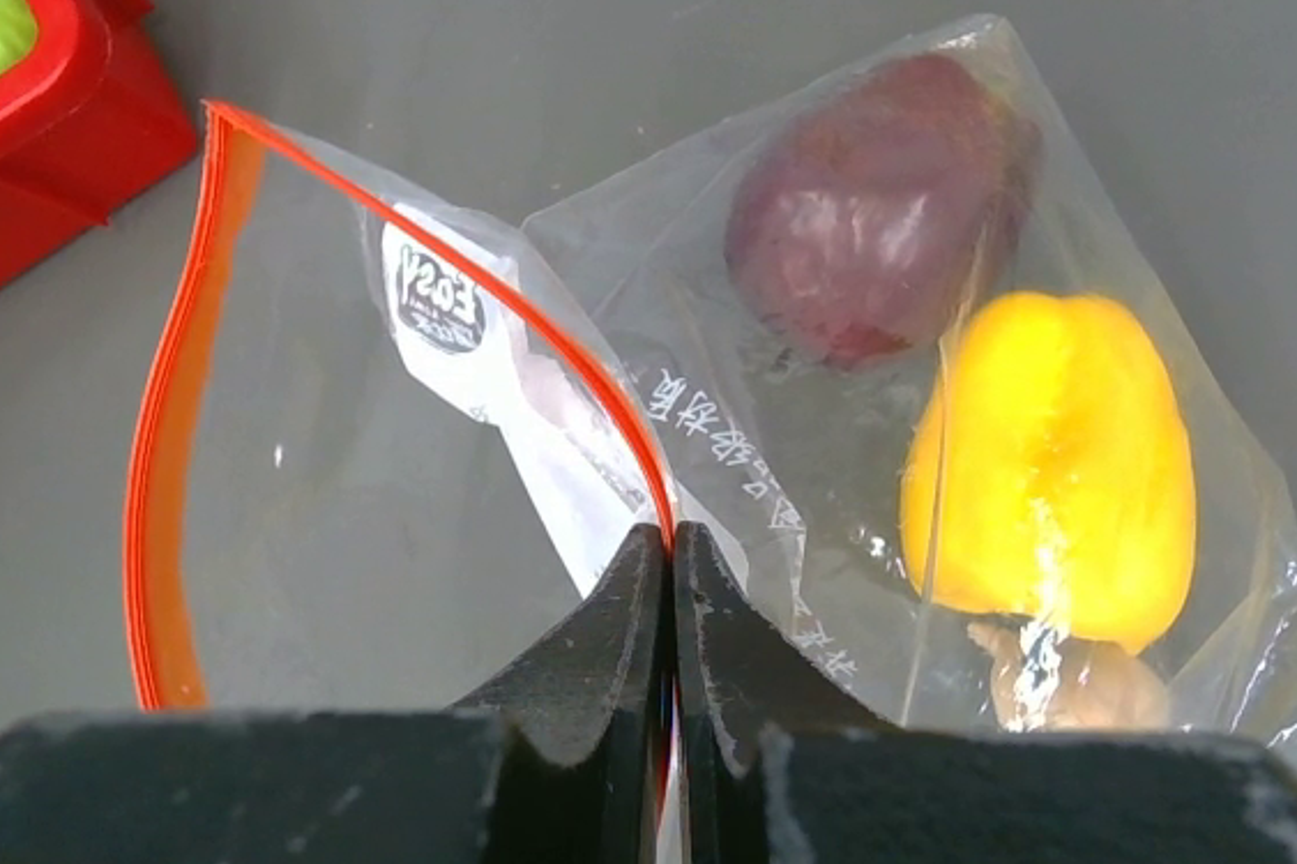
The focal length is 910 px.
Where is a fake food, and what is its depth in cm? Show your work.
Position in the image: (971, 365)
Edge pixels: (1026, 615), (1104, 298)
Span in the image = sqrt((1104 - 1026)**2 + (615 - 298)**2) = 326 px
Real span ~ 8.4 cm
Depth = focal length * real span / span in the image = 910 * 8.4 / 326 = 23.4 cm
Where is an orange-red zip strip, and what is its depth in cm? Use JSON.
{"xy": [171, 388], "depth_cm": 32.4}
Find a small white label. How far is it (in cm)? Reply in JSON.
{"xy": [436, 296], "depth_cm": 17.1}
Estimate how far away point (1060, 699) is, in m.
0.236
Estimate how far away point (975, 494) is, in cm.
23.0
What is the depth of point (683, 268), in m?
0.300
